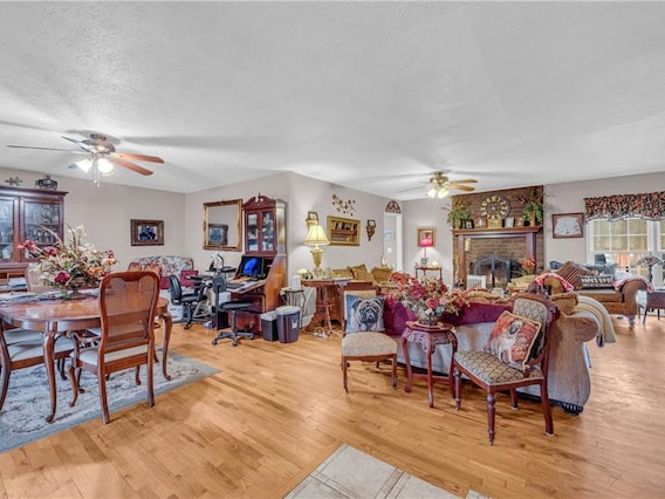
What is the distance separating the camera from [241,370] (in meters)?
3.61

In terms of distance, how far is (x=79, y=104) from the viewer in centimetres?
295

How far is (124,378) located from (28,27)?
115 inches

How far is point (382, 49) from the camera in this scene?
2.28m

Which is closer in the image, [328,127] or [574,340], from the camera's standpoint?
[574,340]

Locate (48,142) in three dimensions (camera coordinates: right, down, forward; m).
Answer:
(-3.07, -1.16, 3.84)

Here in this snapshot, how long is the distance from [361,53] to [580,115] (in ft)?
7.52

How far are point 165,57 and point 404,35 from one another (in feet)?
5.11

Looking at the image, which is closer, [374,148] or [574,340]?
[574,340]

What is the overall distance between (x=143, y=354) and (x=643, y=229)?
7.61 metres

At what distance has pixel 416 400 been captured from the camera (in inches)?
117

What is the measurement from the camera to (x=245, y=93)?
2.83 meters

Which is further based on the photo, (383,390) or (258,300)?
(258,300)

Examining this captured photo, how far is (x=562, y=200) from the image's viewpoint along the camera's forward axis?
646 centimetres

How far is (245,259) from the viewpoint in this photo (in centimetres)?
557

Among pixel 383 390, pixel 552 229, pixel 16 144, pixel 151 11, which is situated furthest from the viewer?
pixel 552 229

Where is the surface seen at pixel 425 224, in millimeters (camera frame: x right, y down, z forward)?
(2185, -591, 8259)

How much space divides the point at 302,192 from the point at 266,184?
61cm

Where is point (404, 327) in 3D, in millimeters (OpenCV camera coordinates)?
(697, 752, 3404)

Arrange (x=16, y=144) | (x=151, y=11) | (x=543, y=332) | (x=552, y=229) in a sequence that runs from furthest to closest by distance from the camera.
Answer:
(x=552, y=229)
(x=16, y=144)
(x=543, y=332)
(x=151, y=11)

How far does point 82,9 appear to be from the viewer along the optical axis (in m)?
1.94

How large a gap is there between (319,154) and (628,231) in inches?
222

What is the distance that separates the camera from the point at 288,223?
5364 millimetres
